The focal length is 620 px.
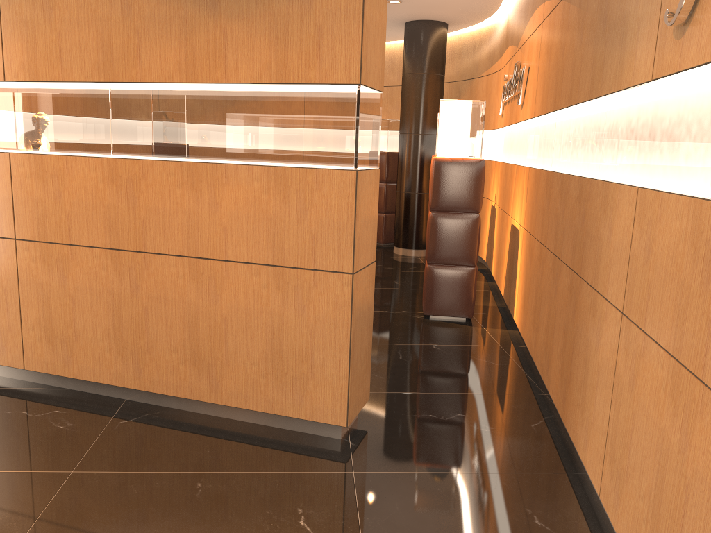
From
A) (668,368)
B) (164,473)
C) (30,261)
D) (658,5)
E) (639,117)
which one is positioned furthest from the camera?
(30,261)

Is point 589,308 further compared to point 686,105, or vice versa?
point 589,308

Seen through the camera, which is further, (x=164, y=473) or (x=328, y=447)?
(x=328, y=447)

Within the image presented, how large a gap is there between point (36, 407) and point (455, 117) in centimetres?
393

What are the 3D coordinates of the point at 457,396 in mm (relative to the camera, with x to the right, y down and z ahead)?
(658, 842, 3984)

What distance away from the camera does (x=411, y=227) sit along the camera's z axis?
9.03m

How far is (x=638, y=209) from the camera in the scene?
241cm

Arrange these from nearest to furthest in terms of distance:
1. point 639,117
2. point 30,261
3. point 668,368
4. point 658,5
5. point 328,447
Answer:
point 668,368
point 658,5
point 639,117
point 328,447
point 30,261

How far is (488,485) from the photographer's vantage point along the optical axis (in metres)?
2.94

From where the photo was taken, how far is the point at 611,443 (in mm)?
2561

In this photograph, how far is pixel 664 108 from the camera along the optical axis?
2208 millimetres

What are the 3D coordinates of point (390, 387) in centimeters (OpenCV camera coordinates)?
(23, 81, 409)

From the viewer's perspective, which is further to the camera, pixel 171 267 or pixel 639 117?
pixel 171 267

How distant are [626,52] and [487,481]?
81.3 inches

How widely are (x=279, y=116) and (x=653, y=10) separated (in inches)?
66.8

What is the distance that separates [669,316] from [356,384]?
172cm

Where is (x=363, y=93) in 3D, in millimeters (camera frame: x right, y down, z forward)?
(39, -837, 2976)

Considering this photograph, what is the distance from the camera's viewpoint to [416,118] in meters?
8.74

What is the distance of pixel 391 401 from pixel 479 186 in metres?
2.42

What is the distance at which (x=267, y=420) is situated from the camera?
3460 mm

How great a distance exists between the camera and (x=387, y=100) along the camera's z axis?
10.6 m

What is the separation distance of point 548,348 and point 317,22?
95.4 inches

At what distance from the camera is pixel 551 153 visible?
4249 mm
